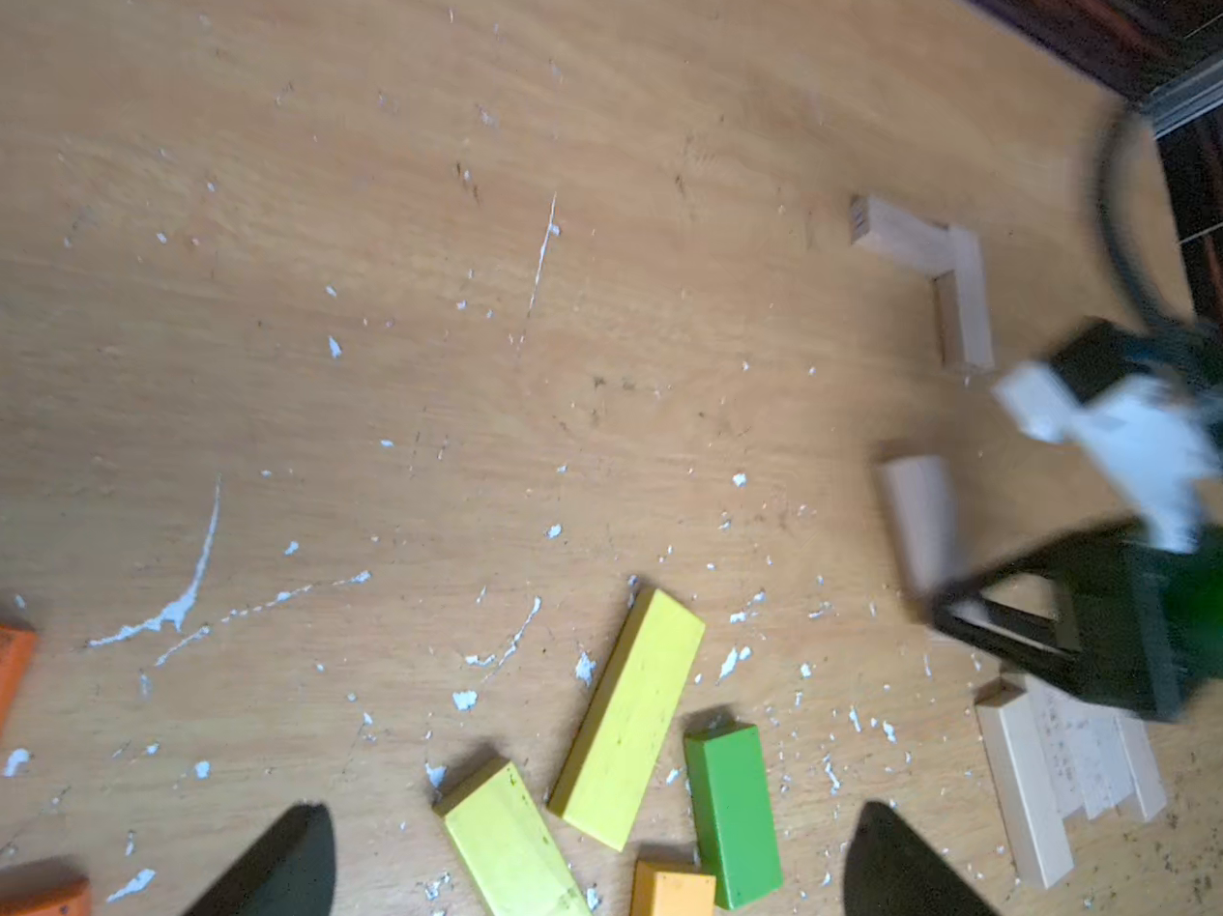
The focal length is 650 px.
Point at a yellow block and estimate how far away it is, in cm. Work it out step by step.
Pixel: (600, 786)
Edges: (592, 701), (666, 732)
Apparent span = √((666 - 592)² + (732 - 701)²) = 80 px
True span ≈ 3.2 cm
Distance = focal length × true span / apparent span = 650 × 3.2 / 80 = 26.0 cm
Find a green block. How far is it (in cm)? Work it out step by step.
Pixel: (737, 834)
Edges: (695, 823), (771, 811)
Apparent span = √((771 - 695)² + (823 - 811)²) = 77 px
True span ≈ 3.3 cm
Distance = focal length × true span / apparent span = 650 × 3.3 / 77 = 27.9 cm
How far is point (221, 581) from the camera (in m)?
0.211
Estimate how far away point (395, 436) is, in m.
0.246
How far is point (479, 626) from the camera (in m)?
0.247
